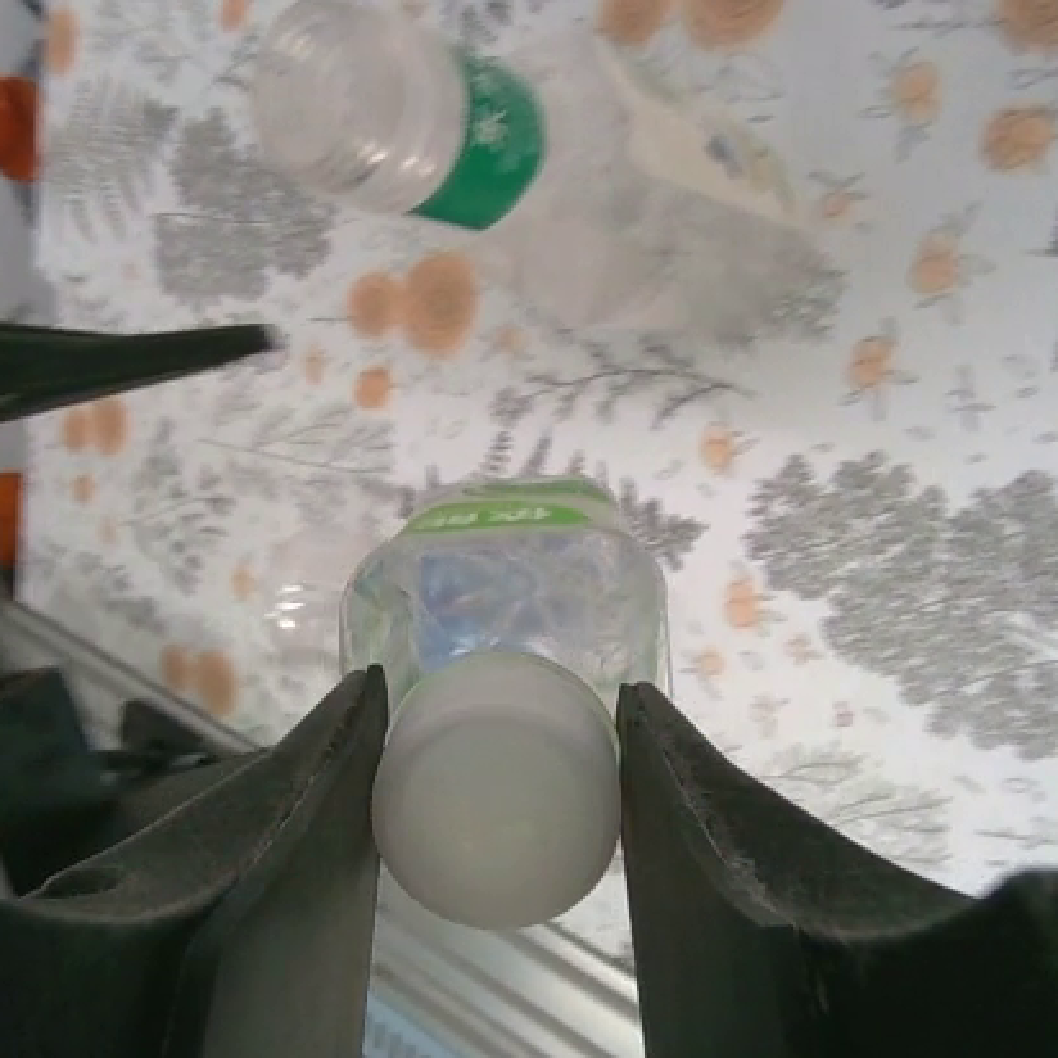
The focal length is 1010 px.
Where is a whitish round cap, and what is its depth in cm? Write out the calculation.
Location: (496, 787)
Edge pixels: (496, 653), (496, 928)
Size in pixels = 928 - 653 = 275 px
True size ≈ 3.3 cm
Distance = focal length · true size / size in pixels = 1010 · 3.3 / 275 = 12.1 cm
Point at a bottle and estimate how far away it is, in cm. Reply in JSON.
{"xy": [622, 204], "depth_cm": 26.4}
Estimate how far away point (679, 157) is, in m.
0.265
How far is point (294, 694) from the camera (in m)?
0.542
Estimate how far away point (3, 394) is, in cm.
19.4
